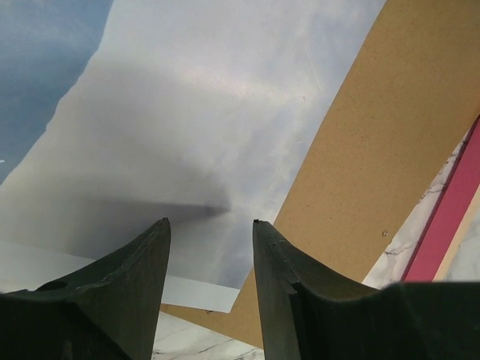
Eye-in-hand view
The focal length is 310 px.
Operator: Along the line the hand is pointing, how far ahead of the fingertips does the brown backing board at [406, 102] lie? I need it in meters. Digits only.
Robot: 0.091
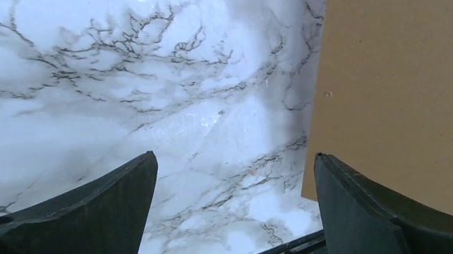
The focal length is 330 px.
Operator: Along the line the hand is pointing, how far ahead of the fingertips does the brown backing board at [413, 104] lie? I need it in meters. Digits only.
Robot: 0.069
